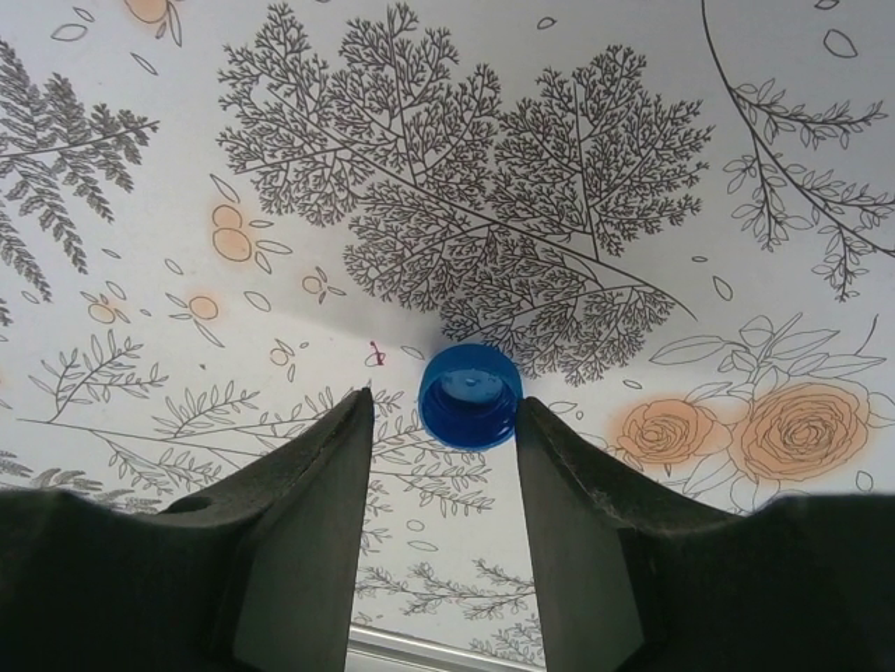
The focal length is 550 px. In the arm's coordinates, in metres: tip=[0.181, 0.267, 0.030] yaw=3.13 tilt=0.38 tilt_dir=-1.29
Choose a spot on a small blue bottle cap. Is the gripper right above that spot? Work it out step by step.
Small blue bottle cap: pixel (470, 391)
Where the gripper would land: (449, 377)
Error right in the image: about 0.006 m
Error up in the image: about -0.007 m
Image right, in the arm's axes = (cos(yaw), sin(yaw)) = (cos(3.13), sin(3.13)) = (-1.000, 0.012)
Image up, in the arm's axes = (-sin(yaw), cos(yaw)) = (-0.012, -1.000)
Move = error right * image right + error up * image up = 0.006 * (-1.000, 0.012) + (-0.007) * (-0.012, -1.000) = (-0.006, 0.007) m
Target = tip + move = (0.181, 0.267) + (-0.006, 0.007) = (0.175, 0.274) m
Distance to move = sqrt((-0.006)^2 + 0.007^2) = 0.009 m
Lined up (within 0.02 m)? 0.009 < 0.02, so yes
